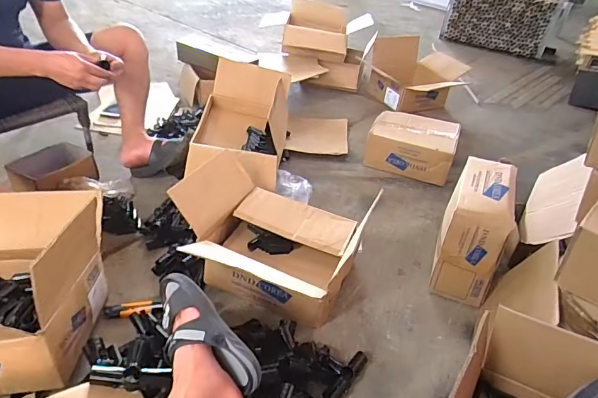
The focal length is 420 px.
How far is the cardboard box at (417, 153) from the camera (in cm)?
170.9
